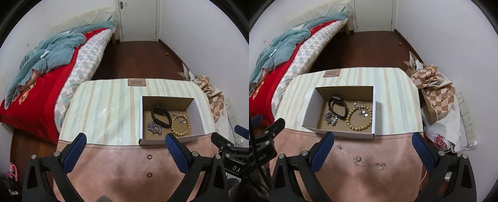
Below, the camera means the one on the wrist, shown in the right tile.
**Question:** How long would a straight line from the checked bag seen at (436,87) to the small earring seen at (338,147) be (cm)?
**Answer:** about 70.1 centimeters

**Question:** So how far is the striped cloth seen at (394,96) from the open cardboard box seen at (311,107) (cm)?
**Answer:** about 25.4 centimeters

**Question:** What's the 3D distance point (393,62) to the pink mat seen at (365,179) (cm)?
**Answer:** about 120.7 centimeters

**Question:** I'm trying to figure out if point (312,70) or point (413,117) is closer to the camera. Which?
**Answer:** point (413,117)

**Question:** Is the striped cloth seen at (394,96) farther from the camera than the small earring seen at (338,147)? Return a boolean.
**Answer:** true

